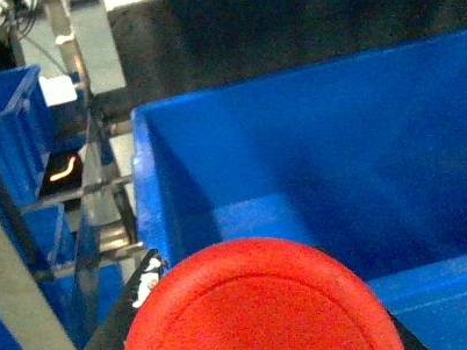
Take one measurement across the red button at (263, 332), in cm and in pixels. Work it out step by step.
Actual span ≈ 3.8 cm
Edge pixels: (129, 332), (397, 332)
Span in pixels = 397 − 129 = 268 px
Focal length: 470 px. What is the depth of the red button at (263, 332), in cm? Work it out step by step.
Distance = focal length × actual span ÷ span in pixels = 470 × 3.8 ÷ 268 = 6.7 cm
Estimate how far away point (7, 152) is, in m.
0.765
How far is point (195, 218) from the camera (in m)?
0.618
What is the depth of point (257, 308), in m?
0.065
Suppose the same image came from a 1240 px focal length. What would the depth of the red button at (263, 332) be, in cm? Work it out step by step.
Distance = focal length × actual span ÷ span in pixels = 1240 × 3.8 ÷ 268 = 17.6 cm
